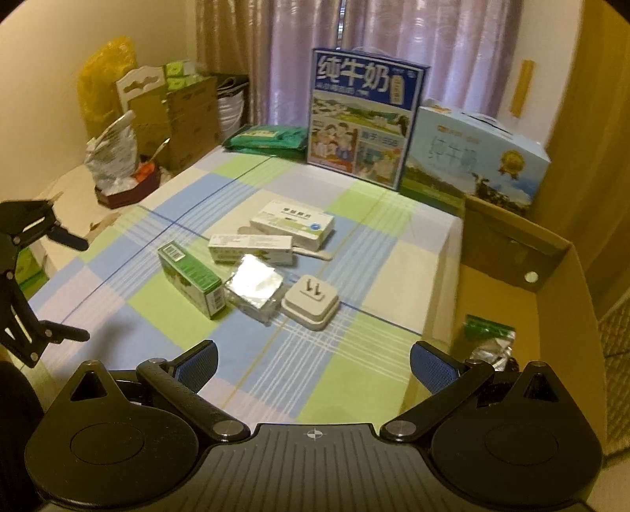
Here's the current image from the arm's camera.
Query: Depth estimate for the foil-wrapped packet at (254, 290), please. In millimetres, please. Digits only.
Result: 373
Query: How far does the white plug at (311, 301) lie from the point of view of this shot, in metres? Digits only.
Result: 0.37
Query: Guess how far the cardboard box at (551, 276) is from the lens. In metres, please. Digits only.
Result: 0.38
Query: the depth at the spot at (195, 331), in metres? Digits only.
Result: 0.36
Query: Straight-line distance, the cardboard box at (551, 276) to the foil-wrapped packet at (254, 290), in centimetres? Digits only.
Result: 48
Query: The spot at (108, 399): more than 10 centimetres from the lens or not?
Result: no
